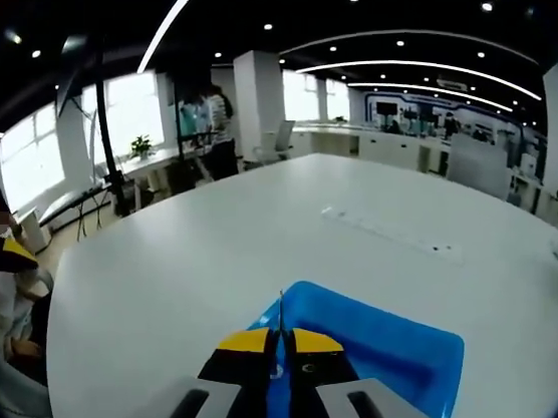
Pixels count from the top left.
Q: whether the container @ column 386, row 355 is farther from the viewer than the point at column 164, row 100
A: nope
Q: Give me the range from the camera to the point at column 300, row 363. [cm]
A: The camera is 6.2 cm from the point at column 300, row 363.
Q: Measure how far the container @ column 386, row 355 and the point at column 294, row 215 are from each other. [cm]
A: Close to 32.0 cm.
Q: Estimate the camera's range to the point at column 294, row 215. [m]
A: The depth is 0.429 m.
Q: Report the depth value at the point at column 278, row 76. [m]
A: Somewhere near 3.375 m.
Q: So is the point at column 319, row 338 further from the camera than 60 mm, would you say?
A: yep
